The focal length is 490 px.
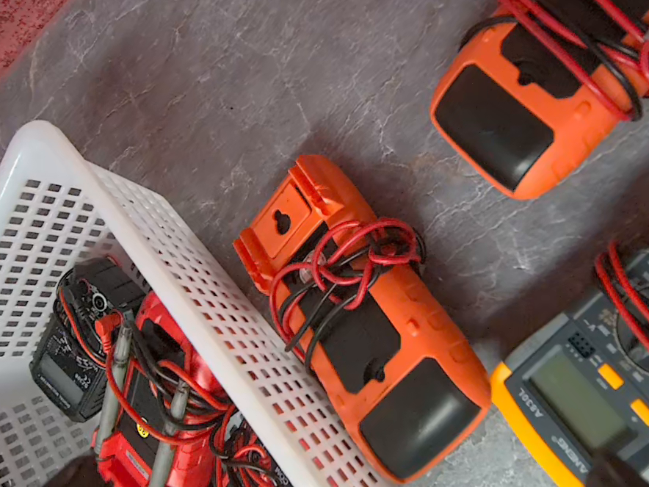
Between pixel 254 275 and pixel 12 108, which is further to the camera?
pixel 12 108

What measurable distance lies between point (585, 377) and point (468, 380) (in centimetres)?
5.2

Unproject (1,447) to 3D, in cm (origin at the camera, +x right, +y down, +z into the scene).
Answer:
(-25.4, 14.8, 40.7)

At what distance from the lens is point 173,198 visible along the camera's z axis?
1.323 feet

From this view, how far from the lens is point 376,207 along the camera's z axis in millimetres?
314

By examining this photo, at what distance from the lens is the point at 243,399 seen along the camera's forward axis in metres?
0.23

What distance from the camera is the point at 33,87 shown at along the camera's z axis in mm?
498

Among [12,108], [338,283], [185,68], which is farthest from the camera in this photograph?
[12,108]

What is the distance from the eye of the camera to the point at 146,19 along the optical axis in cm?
41.4

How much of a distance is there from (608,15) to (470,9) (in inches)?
3.52

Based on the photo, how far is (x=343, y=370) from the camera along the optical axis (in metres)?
0.27

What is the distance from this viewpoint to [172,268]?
0.30 m

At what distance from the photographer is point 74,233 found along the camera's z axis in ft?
1.28

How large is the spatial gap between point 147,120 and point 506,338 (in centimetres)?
32.4

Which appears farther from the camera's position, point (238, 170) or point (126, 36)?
point (126, 36)

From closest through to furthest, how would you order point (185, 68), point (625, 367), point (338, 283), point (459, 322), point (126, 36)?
point (625, 367), point (338, 283), point (459, 322), point (185, 68), point (126, 36)

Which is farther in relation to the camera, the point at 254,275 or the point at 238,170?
the point at 238,170

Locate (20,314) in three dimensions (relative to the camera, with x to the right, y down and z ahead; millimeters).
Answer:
(-245, 52, 412)

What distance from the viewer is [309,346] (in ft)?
0.91

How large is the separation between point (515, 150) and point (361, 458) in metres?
0.18

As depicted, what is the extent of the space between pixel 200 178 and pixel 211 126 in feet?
0.13

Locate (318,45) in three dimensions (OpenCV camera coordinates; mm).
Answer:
(-4, -128, 330)
